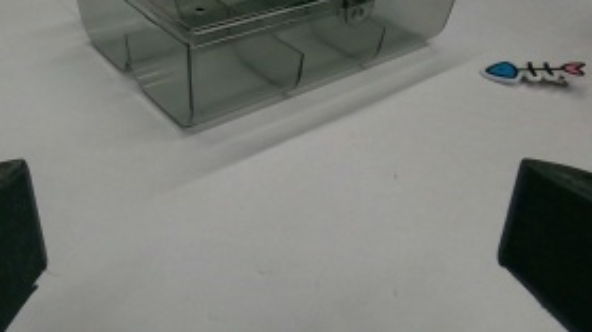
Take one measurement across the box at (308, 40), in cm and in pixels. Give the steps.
True size ≈ 20.5 cm
Edges: (88, 40), (431, 40)
Apparent size = 431 - 88 = 343 px
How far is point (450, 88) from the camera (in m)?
0.257
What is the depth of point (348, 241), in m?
0.173
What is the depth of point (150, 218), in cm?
17.6
